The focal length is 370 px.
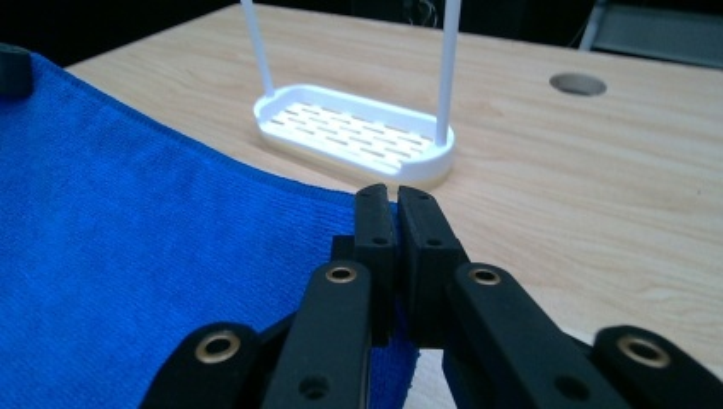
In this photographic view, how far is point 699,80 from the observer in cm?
34.3

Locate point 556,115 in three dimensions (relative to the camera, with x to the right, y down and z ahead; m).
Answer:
(0.168, -0.076, 0.316)

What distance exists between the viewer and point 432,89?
1.188 ft

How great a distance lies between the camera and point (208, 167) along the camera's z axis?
173 millimetres

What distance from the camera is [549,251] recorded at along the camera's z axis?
209 mm

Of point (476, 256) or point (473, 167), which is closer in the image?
point (476, 256)

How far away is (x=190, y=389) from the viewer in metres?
0.05

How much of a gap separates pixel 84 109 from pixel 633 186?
33.2 centimetres

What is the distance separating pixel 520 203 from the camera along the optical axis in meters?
0.24

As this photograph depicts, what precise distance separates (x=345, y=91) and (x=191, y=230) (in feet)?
0.82

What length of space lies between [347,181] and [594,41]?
4.971 ft

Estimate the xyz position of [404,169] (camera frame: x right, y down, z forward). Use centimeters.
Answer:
(2.8, -2.2, 23.8)

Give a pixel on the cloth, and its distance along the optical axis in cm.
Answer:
(154,239), 16.6 cm

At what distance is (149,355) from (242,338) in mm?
100

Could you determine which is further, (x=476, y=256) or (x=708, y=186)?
(x=708, y=186)

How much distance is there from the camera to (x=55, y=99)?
19.8 cm

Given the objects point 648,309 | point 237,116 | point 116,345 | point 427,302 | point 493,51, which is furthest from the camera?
point 493,51

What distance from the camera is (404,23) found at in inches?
64.03
